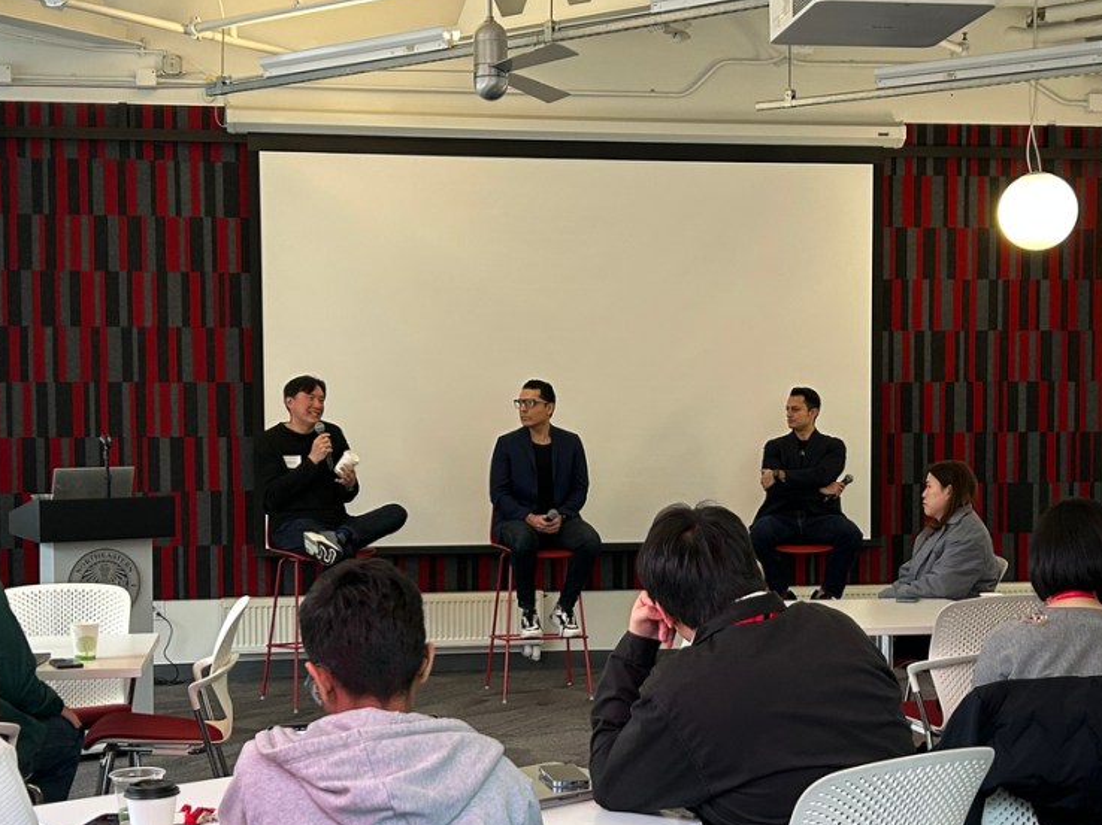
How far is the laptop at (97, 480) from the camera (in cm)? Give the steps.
Edges: (51, 484), (134, 481)
Actual size parallel to the image plane ≈ 35.8 cm
Size in pixels = √((134 − 51)² + (484 − 481)²) = 83 px
Focal length ≈ 1630 px
Depth = focal length × actual size / size in pixels = 1630 × 35.8 / 83 = 703.1 cm
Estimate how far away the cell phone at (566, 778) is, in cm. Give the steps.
Edges: (538, 778), (589, 778)
Actual size parallel to the image plane ≈ 8.9 cm
Size in pixels = 589 − 538 = 51 px
Depth = focal length × actual size / size in pixels = 1630 × 8.9 / 51 = 284.5 cm
